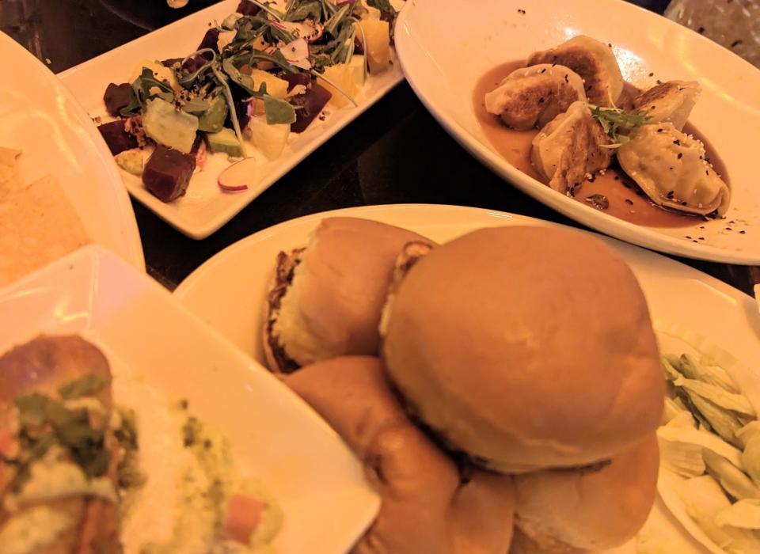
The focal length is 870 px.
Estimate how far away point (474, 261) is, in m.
0.275
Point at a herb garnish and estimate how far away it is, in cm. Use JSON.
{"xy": [58, 430], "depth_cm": 24.6}
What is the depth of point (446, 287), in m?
0.270
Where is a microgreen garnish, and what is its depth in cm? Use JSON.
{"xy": [617, 123], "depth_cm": 46.2}
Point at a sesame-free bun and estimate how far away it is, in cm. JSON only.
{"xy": [526, 347], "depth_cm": 26.1}
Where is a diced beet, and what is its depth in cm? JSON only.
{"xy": [168, 172], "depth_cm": 38.9}
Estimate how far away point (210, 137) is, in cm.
43.6
